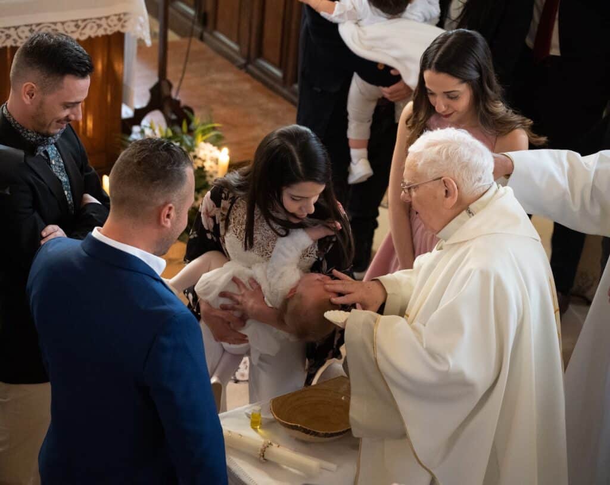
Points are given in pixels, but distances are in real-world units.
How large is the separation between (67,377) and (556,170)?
1928 millimetres

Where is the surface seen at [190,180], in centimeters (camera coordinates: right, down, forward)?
(-29, -16, 213)

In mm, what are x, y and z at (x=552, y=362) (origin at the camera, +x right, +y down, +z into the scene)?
(761, 369, 2584)

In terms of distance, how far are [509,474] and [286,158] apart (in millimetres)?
1212

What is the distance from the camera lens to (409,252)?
3.66 meters

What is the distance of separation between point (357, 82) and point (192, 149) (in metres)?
1.38

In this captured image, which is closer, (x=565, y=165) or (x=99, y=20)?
(x=565, y=165)

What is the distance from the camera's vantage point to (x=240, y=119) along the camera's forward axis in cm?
691

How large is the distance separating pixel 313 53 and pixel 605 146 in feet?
5.35

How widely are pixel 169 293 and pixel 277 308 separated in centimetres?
87

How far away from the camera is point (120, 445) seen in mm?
2105

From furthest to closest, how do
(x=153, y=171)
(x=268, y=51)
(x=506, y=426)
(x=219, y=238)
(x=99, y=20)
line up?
(x=268, y=51)
(x=99, y=20)
(x=219, y=238)
(x=506, y=426)
(x=153, y=171)

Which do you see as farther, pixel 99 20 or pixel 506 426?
pixel 99 20

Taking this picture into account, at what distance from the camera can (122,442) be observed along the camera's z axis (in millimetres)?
2102

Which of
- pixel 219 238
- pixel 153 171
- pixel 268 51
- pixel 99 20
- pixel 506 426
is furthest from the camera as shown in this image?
pixel 268 51

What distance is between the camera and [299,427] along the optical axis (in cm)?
259

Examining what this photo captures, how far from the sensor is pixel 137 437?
2.11 meters

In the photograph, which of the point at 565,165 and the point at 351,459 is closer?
the point at 351,459

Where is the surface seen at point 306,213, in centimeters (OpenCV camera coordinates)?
(1, -10, 282)

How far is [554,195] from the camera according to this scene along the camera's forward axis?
122 inches

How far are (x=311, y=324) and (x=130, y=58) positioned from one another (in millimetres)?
3300

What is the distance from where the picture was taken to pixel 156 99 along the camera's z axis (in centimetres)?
599

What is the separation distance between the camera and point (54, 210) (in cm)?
287
